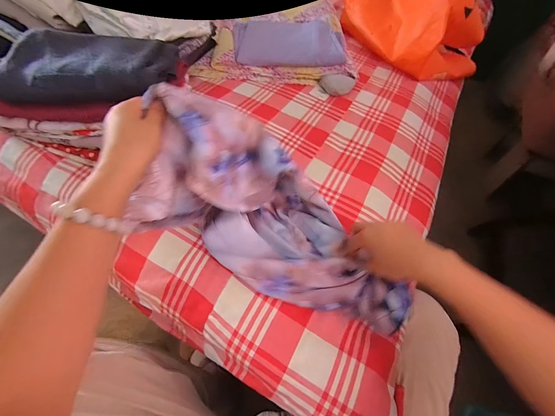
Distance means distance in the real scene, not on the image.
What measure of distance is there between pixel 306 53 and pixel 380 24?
0.304 meters

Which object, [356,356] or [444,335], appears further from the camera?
[444,335]

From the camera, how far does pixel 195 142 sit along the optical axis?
305 mm

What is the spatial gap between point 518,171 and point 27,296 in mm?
1431

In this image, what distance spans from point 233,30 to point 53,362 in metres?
0.859

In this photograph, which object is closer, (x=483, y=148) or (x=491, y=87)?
(x=483, y=148)

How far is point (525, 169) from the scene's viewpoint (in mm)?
1008

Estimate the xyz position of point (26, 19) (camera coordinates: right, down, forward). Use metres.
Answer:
(-0.546, -0.410, 0.578)

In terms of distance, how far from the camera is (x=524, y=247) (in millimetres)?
905

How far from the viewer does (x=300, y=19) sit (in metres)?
0.849

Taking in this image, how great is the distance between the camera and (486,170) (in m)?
1.234

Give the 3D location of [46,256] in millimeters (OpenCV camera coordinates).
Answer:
(-201, 42, 231)

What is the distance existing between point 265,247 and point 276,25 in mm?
713

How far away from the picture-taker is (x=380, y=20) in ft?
2.712

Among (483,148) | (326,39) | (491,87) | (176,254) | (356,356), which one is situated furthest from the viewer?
(491,87)

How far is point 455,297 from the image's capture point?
30.2cm

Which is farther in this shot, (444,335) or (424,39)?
(424,39)

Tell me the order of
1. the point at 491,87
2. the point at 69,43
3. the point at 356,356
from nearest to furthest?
the point at 356,356
the point at 69,43
the point at 491,87

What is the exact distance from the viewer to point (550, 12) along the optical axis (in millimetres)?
1285

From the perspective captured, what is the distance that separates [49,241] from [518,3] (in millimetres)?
2110

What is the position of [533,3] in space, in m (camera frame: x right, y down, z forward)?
(1.277, -1.020, 1.327)

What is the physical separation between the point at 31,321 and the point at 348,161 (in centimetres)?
53.7

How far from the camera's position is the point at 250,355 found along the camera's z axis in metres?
0.369
